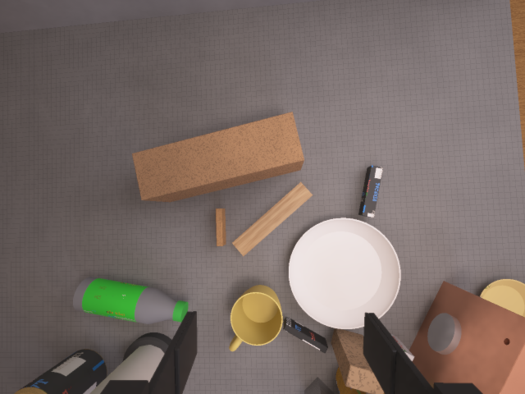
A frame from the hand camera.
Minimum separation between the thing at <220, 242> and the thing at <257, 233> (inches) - 0.4 inches
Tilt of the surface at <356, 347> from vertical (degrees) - 0°
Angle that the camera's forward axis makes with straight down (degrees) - 5°
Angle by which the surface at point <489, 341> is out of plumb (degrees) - 0°
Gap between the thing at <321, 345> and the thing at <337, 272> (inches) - 0.9 inches
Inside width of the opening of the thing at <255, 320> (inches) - 2.8 inches
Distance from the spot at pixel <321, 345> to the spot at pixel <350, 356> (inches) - 2.5 inches
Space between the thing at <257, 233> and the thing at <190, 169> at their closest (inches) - 0.8 inches
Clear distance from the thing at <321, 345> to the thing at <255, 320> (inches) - 0.4 inches
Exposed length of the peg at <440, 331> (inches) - 0.3 inches
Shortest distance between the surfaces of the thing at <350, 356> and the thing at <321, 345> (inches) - 0.4 inches
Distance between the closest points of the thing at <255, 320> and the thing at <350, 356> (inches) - 3.4 inches
